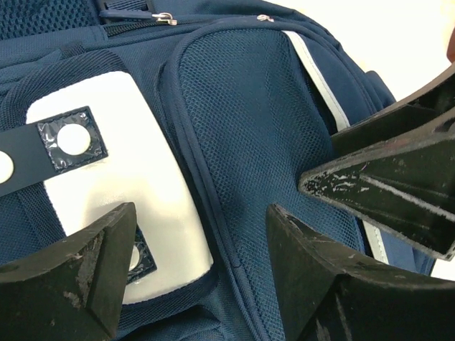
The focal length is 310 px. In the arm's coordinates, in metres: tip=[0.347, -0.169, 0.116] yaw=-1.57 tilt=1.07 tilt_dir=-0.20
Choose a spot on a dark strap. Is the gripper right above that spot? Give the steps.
Dark strap: at (26, 153)
Spot straight below the gripper: (192, 213)
Gap right in the picture ≈ -0.076 m
Gap up in the picture ≈ 0.022 m
Picture right, in the arm's axes = (cos(yaw), sin(yaw)) = (cos(-1.57), sin(-1.57)) = (0.001, -1.000)
Picture up, in the arm's axes = (-sin(yaw), cos(yaw)) = (1.000, 0.001)
Move = gap right × picture right + gap up × picture up = -0.076 × (0.001, -1.000) + 0.022 × (1.000, 0.001) = (0.022, 0.076) m
New position = tip + move = (0.347, -0.169) + (0.022, 0.076) = (0.369, -0.093) m
Length of the move = √(0.022² + 0.076²) = 0.079 m
Lined up (within 0.02 m)? 0.079 ≥ 0.02, so no
